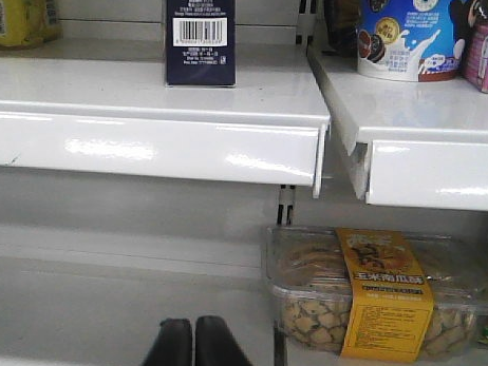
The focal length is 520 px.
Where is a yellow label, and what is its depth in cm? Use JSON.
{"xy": [393, 301], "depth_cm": 49.2}
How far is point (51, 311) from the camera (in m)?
0.628
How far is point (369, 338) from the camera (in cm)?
52.3
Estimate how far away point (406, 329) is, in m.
0.509
